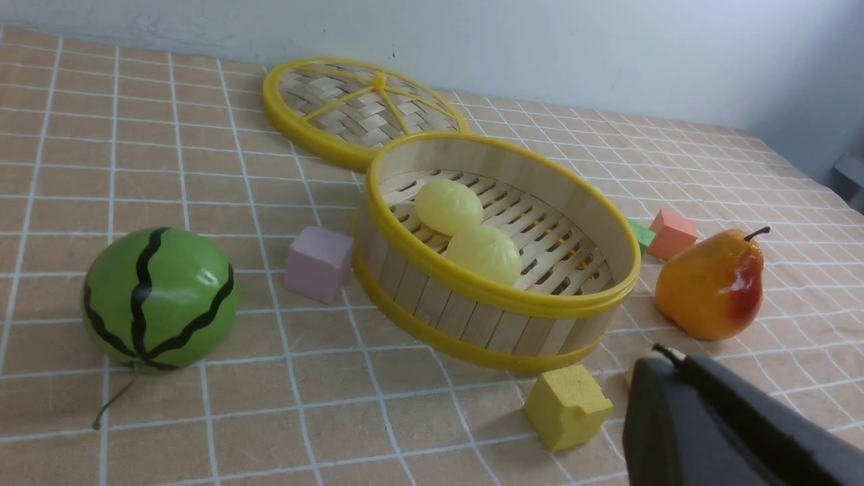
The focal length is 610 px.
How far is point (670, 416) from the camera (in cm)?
9.4
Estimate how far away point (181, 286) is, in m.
0.299
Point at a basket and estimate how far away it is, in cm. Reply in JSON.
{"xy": [499, 297], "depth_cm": 37.9}
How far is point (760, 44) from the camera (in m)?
0.916
